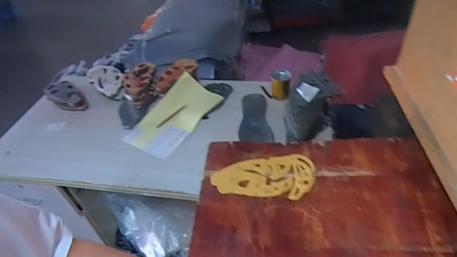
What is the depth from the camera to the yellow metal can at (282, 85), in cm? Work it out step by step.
Opposite edges: (281, 69), (281, 100)
True size across the line of sight ~ 11.6 cm
Size in the image = 100 - 69 = 31 px
Focal length ~ 310 px
Depth = focal length * true size / size in the image = 310 * 11.6 / 31 = 116.0 cm
